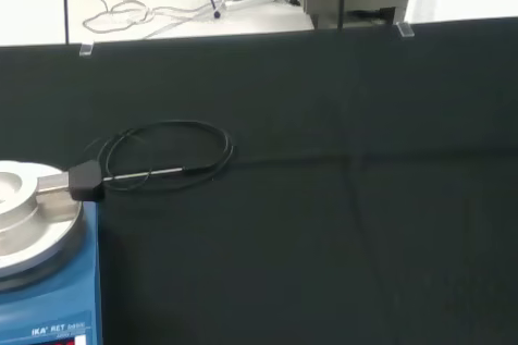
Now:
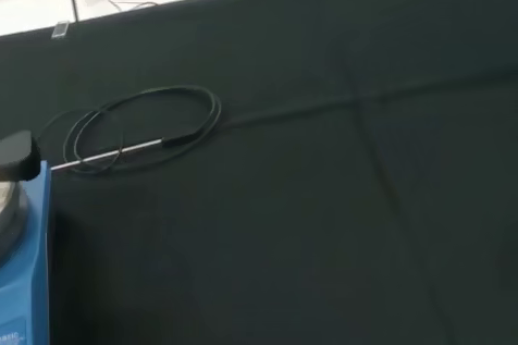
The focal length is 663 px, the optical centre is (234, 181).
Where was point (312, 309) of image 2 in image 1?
[305, 327]
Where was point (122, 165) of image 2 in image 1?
[148, 187]
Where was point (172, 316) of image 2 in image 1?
[194, 320]
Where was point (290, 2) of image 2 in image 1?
[292, 56]
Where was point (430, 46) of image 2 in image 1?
[407, 116]
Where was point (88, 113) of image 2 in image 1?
[117, 135]
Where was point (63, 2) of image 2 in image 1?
out of view
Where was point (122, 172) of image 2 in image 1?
[149, 193]
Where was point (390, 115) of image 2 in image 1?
[371, 174]
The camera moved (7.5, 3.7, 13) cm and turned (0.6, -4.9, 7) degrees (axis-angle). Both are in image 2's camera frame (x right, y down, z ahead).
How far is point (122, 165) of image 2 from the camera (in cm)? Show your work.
Match in image 1: (148, 187)
Lens distortion: small
Without the rotation = (148, 187) rotated by (-0.6, 4.9, -7) degrees = (207, 201)
Shift in x = 207 − 122 = 85 px
Pixels from centre = 207 − 234 = -27 px
Depth = (focal length × move right − pixels from centre × move ahead) ÷ shift = (663 × 7.5 − (-27) × 13) ÷ 85 = (4972.5 − (-351)) ÷ 85 = 5323.5 ÷ 85 = 62.6 cm
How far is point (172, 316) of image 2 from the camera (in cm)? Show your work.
Match in image 1: (194, 320)
Lens distortion: small
Without the rotation = (194, 320) rotated by (-0.6, 4.9, -7) degrees = (268, 328)
Shift in x = 268 − 172 = 96 px
Pixels from centre = 268 − 234 = 34 px
Depth = (focal length × move right − pixels from centre × move ahead) ÷ shift = (663 × 7.5 − 34 × 13) ÷ 96 = (4972.5 − 442) ÷ 96 = 4530.5 ÷ 96 = 47.2 cm
